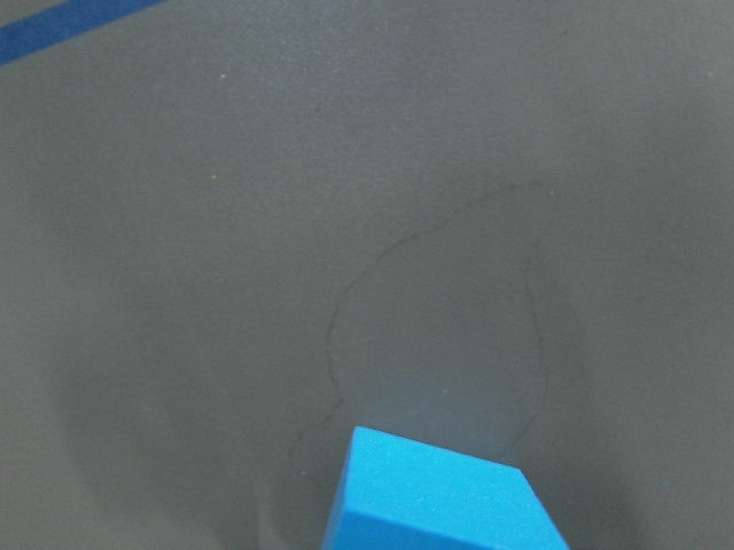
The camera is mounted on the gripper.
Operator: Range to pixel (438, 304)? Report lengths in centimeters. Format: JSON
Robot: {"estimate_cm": 15.6}
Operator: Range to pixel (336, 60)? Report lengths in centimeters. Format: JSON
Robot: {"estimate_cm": 15.3}
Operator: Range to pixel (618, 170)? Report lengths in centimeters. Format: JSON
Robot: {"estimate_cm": 15.3}
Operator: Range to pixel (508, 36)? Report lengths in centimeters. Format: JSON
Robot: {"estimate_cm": 15.2}
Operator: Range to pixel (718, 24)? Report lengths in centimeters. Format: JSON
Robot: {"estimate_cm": 15.1}
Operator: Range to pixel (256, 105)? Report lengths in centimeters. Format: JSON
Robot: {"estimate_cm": 15.4}
